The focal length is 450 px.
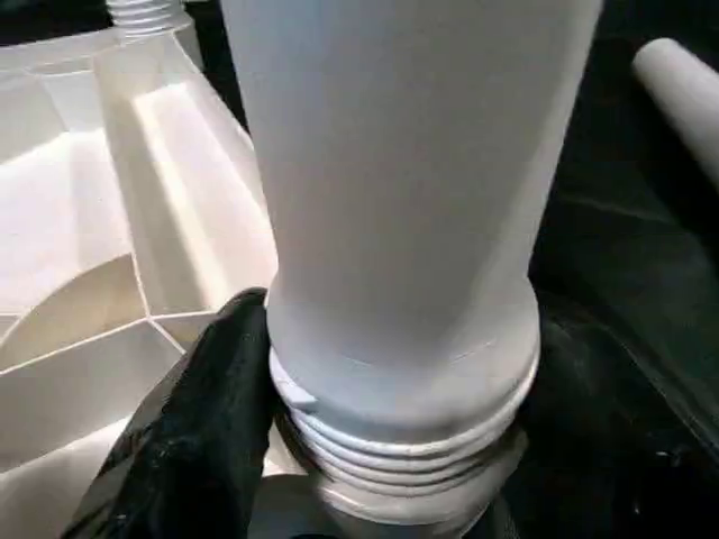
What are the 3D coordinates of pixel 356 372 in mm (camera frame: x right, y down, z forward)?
(-1, 18, 80)

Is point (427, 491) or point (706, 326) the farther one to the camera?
point (706, 326)

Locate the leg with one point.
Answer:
[406,203]

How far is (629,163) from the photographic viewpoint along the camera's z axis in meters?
0.220

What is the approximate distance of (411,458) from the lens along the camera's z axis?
8.2 cm

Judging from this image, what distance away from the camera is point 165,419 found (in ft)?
0.228

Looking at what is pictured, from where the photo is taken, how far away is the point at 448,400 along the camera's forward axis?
3.08 inches

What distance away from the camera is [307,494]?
8.8cm

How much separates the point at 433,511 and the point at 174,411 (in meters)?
0.050

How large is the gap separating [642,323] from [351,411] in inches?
4.66

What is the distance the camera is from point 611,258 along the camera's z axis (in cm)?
17.1

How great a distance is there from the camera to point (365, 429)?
8.2 cm

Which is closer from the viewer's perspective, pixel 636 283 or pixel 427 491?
pixel 427 491

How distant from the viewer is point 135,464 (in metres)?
0.063

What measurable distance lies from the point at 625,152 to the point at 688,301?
10.6 centimetres

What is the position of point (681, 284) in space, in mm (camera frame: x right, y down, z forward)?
(117, 5, 159)

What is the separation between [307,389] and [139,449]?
0.030 m
